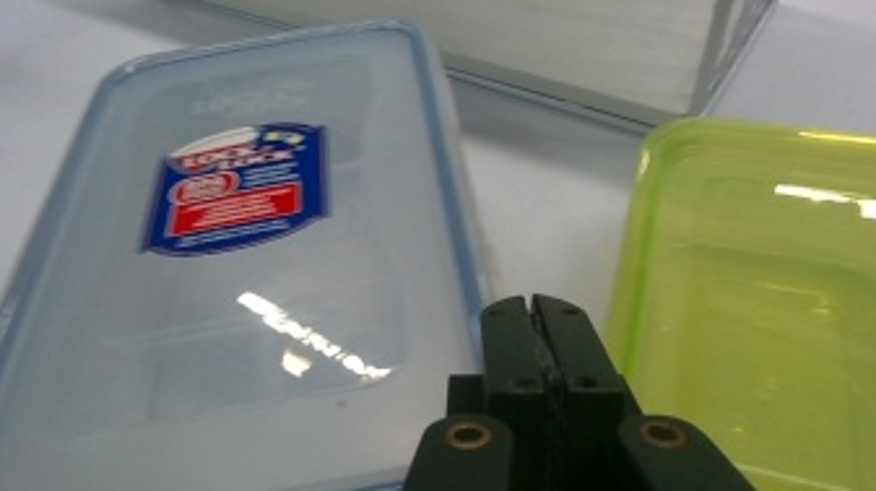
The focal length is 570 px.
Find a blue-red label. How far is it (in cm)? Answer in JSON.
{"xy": [240, 188], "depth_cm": 16.1}
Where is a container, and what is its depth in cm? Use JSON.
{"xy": [820, 323], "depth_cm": 20.5}
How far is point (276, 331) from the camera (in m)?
0.132
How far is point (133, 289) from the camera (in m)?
0.142
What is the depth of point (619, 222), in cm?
24.1
